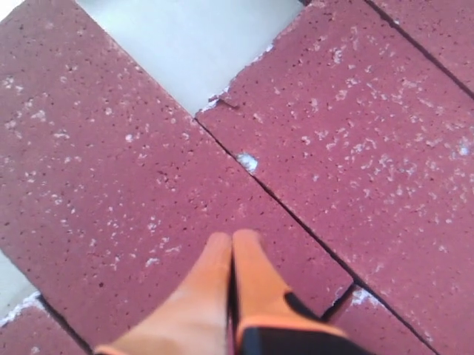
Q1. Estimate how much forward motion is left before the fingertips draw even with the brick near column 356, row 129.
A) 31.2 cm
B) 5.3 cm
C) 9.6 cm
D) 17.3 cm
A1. C

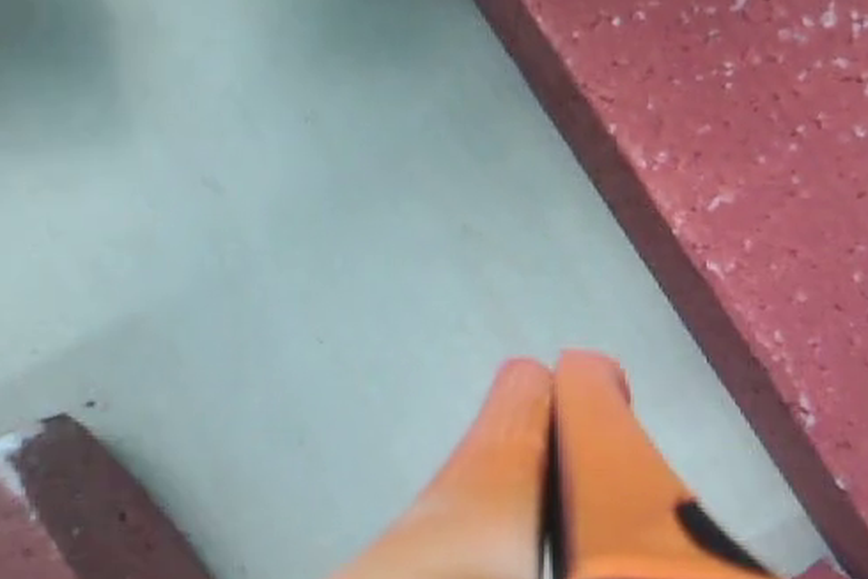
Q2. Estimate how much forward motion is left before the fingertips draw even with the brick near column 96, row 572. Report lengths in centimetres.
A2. 2.0 cm

